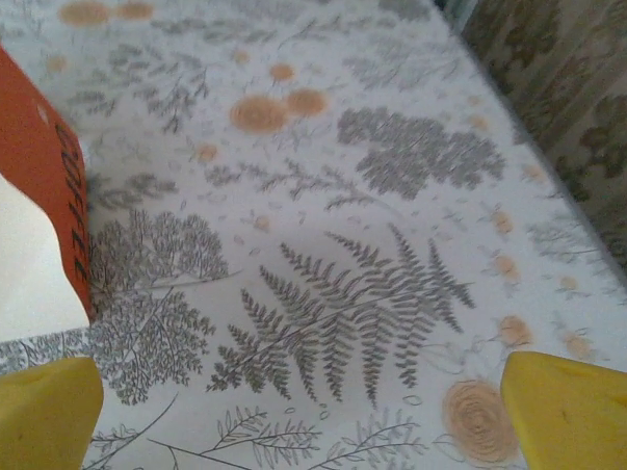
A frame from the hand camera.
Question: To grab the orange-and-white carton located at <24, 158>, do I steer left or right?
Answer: left

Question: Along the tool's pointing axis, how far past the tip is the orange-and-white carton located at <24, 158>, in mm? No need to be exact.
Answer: 92

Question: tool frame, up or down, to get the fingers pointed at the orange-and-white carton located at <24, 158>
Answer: up

